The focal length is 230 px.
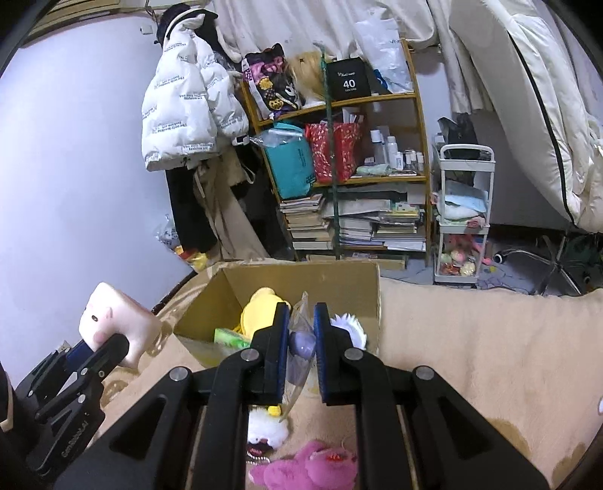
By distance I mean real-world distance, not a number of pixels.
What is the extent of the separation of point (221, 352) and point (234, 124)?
878 mm

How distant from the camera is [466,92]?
1.941 ft

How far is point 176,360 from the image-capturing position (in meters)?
0.343

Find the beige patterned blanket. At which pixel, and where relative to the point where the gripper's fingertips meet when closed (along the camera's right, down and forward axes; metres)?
[470,358], offset (0.228, 0.109, 0.096)

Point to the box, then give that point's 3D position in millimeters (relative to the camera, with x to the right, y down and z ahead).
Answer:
[301, 285], at (2, 52, 336)

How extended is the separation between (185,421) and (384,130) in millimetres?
1036

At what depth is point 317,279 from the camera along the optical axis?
0.323m

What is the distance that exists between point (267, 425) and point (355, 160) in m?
0.948

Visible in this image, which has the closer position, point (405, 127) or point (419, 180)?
point (419, 180)

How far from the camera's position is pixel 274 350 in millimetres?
77

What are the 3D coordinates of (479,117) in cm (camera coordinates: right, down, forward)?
(79.7, -58.9, 67.2)

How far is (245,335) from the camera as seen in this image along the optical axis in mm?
317

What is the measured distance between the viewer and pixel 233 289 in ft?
1.242

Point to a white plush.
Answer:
(264,430)

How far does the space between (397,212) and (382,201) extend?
8.2 centimetres

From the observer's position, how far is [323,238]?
3.621 feet

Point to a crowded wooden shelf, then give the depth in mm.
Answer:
(383, 180), 848 mm

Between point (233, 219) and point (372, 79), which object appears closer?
point (372, 79)

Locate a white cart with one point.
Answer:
[463,215]

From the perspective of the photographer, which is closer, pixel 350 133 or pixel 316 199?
pixel 350 133

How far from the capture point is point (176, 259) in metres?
1.231

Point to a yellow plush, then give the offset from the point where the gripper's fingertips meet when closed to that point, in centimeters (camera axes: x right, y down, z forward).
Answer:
[260, 309], offset (-6.0, 5.0, 19.9)

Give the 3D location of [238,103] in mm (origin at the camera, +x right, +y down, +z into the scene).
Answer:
(-255, -608, 798)
